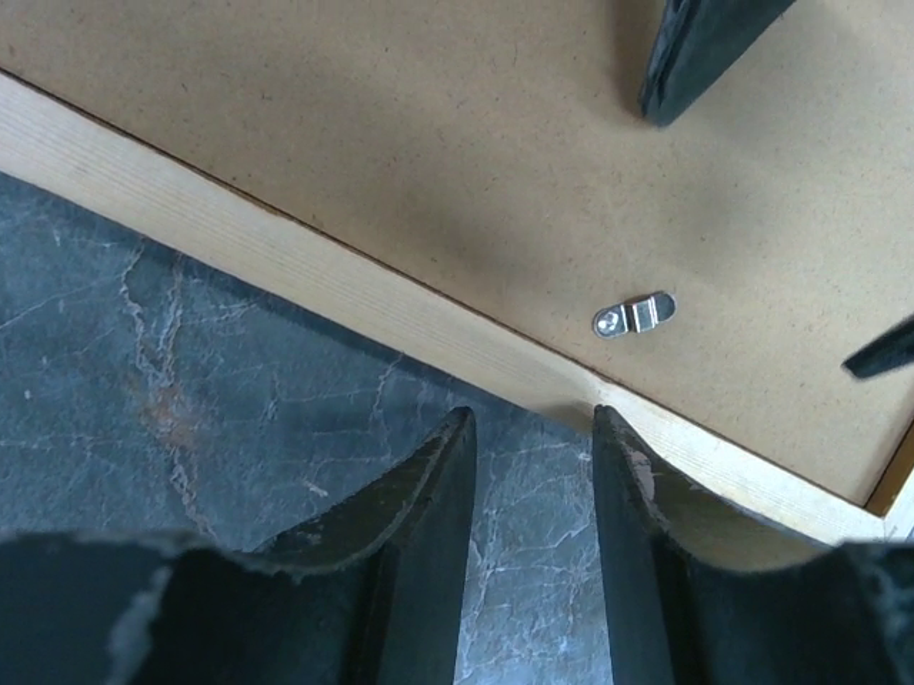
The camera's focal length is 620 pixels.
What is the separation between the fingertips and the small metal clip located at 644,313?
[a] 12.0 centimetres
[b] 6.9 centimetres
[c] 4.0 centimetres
c
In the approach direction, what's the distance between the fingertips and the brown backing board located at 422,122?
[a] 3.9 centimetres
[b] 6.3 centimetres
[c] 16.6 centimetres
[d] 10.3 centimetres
a
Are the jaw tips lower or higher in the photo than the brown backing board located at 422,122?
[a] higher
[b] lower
b
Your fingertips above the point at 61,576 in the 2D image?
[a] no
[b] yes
b
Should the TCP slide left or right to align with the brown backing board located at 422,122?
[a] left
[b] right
a
